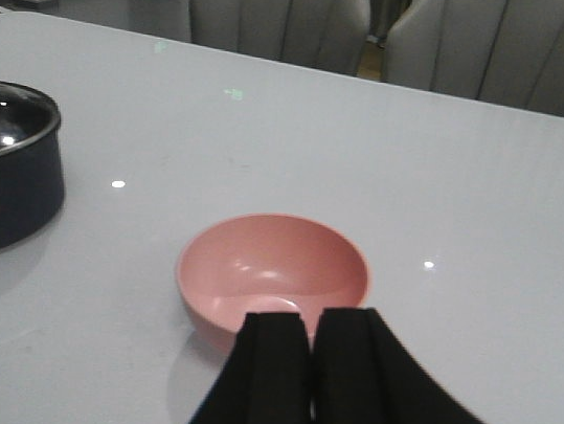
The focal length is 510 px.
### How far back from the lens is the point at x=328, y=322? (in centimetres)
10.8cm

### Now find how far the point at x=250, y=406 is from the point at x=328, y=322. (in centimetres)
3.0cm

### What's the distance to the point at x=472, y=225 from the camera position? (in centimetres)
52.6cm

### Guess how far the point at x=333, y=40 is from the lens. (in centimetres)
128.0cm

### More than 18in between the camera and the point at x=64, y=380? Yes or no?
No

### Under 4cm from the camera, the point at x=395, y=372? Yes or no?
No

